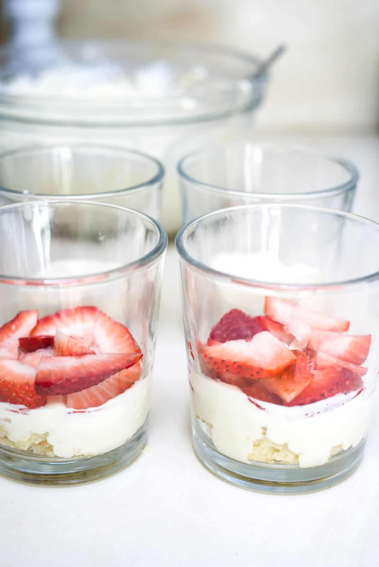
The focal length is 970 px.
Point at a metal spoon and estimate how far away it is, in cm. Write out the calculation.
Position in the image: (270, 60)
Endpoints: (253, 78), (285, 43)
Size in the image = √((285 - 253)² + (78 - 43)²) = 47 px
Actual size ≈ 2.8 cm
Depth = focal length × actual size / size in the image = 970 × 2.8 / 47 = 57.8 cm
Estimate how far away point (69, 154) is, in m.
0.49
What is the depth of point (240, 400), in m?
0.34
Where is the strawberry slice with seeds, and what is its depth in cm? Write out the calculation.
Position in the image: (79, 372)
Endpoints: (35, 381), (141, 357)
Size in the image = √((141 - 35)² + (381 - 357)²) = 109 px
Actual size ≈ 3.7 cm
Depth = focal length × actual size / size in the image = 970 × 3.7 / 109 = 32.9 cm
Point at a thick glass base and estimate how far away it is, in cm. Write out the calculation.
Position in the image: (276, 471)
Endpoints: (201, 461), (350, 473)
Size in the image = √((350 - 201)² + (473 - 461)²) = 149 px
Actual size ≈ 5.4 cm
Depth = focal length × actual size / size in the image = 970 × 5.4 / 149 = 35.2 cm
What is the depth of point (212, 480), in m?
0.35
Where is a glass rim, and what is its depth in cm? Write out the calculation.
Position in the image: (277, 196)
Endpoints: (178, 174), (358, 177)
Size in the image = √((358 - 178)² + (177 - 174)²) = 180 px
Actual size ≈ 8.3 cm
Depth = focal length × actual size / size in the image = 970 × 8.3 / 180 = 44.7 cm
